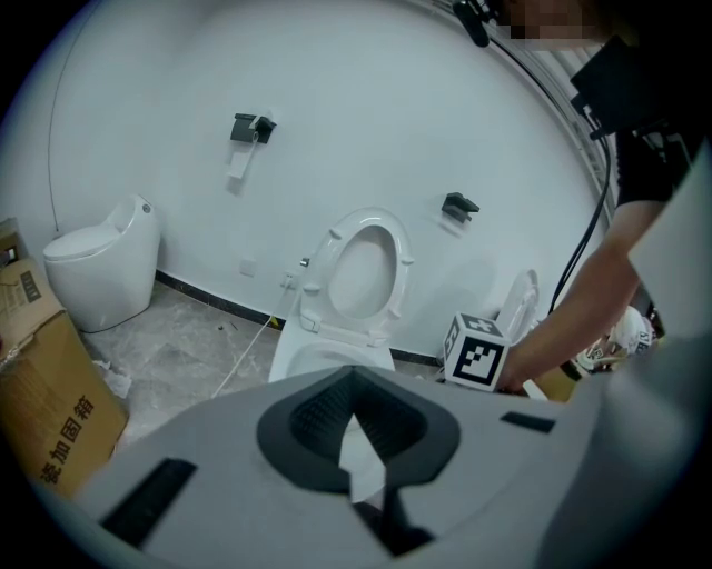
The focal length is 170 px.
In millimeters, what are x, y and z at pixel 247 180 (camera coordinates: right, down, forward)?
(-550, -531, 689)

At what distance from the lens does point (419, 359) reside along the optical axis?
1.17 meters

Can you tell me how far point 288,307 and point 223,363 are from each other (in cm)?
46.2

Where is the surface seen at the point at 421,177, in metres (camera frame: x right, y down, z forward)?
(0.341, -0.559, 0.755)

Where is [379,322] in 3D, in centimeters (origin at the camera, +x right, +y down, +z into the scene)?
(8.5, 13.4, 57.2)

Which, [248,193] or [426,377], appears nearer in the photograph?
[248,193]

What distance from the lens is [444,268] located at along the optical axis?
0.94 m

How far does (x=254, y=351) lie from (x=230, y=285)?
42.2cm

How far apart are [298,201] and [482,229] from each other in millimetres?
1080

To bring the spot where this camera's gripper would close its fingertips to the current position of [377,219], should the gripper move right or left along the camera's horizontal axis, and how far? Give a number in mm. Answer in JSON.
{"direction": "right", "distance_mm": 64}

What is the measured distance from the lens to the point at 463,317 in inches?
7.99

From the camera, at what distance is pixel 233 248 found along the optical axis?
80.1 centimetres

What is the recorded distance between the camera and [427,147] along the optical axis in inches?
27.45

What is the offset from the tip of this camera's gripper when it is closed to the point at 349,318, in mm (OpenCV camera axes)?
(-26, 57, 424)

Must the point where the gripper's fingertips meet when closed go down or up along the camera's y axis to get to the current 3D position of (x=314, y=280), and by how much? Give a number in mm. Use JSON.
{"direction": "up", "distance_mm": 65}

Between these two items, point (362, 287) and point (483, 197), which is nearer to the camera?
point (362, 287)

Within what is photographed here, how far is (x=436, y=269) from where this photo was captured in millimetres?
942

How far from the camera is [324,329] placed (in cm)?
52.6

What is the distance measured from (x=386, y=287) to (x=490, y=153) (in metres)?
1.09

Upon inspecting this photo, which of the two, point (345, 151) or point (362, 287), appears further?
point (345, 151)

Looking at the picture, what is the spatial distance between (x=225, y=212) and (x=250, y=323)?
665mm

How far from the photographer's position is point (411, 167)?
2.409 feet

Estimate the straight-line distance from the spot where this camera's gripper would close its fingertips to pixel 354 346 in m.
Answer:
0.47

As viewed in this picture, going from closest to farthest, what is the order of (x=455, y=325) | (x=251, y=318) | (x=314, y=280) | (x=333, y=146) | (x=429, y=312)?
(x=455, y=325) < (x=314, y=280) < (x=333, y=146) < (x=251, y=318) < (x=429, y=312)

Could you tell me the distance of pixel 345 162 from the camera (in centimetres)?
70.9

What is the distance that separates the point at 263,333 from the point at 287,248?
530mm

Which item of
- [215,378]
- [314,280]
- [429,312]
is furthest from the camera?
[429,312]
